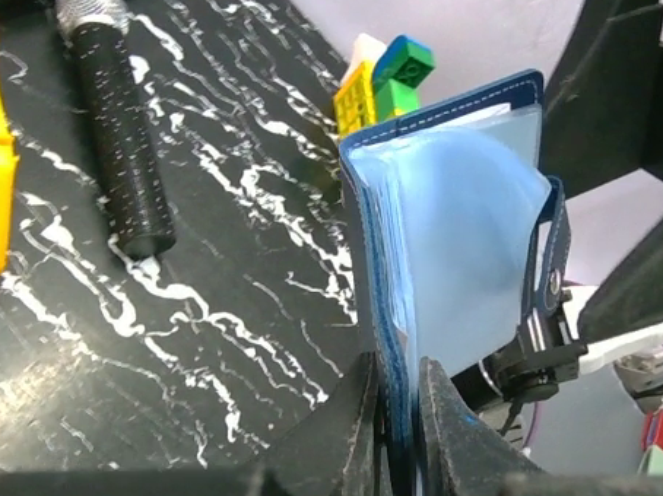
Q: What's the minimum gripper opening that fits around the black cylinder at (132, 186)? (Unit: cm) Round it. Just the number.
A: 4
